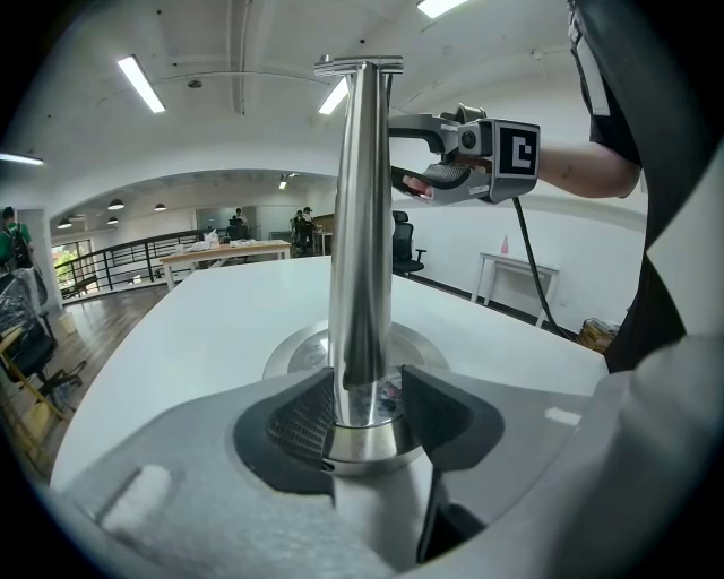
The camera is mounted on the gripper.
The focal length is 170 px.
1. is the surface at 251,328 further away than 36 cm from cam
No
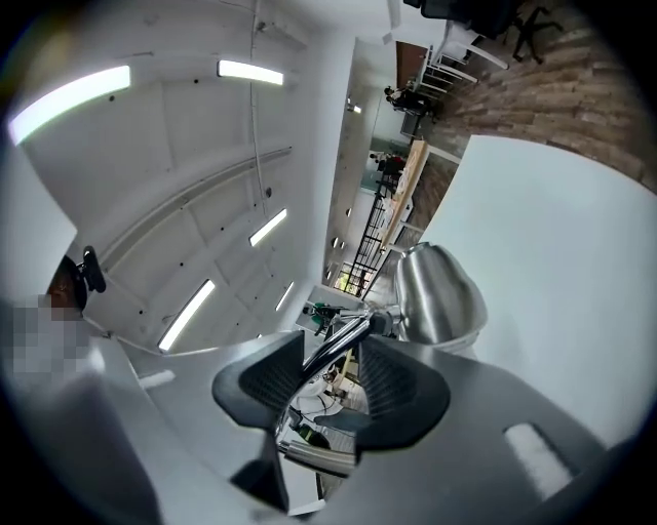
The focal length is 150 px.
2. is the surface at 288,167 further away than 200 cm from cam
Yes
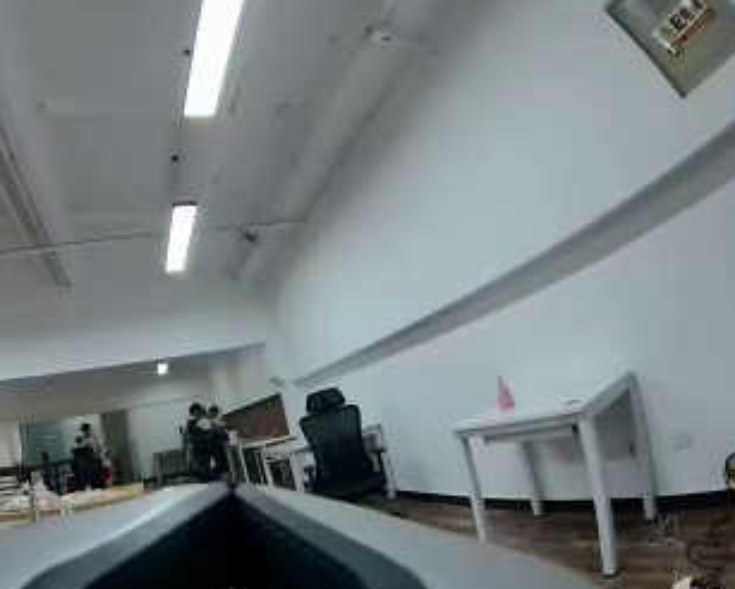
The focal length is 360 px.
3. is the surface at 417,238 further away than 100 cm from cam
Yes
